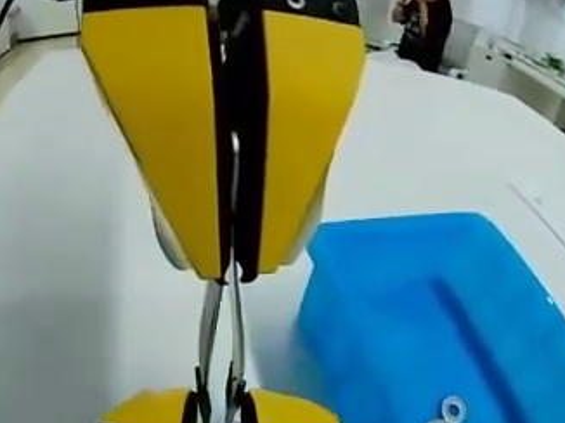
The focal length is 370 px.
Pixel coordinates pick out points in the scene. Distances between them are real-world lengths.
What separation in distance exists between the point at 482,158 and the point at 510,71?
2765 millimetres

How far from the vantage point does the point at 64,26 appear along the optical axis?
3166 mm

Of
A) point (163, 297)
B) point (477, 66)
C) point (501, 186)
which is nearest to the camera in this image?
point (163, 297)

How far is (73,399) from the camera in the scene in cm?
11.9

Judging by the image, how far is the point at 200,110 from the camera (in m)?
0.053

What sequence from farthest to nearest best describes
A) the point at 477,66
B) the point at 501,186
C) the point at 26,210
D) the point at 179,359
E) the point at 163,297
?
the point at 477,66 → the point at 501,186 → the point at 26,210 → the point at 163,297 → the point at 179,359

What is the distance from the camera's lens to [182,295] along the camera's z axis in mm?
177

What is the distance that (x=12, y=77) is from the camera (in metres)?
2.278

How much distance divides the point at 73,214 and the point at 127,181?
0.162 ft

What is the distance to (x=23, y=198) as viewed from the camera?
0.209 m

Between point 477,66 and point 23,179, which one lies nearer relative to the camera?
point 23,179

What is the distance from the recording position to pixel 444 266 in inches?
8.31

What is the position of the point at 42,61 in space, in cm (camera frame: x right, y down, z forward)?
(-37.2, -24.9, 45.8)

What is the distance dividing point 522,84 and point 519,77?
0.243 ft

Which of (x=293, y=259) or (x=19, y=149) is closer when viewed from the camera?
(x=293, y=259)

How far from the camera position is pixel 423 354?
0.173m

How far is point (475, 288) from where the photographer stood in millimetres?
194

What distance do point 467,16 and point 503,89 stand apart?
6.155 ft

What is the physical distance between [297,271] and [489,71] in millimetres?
3111

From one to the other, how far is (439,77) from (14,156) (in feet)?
2.715

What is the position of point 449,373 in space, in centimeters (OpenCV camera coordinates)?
(9.1, 8.2, 16.5)

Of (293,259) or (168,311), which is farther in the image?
(168,311)

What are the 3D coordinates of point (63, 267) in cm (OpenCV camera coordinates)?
(-11.9, 3.1, 17.2)
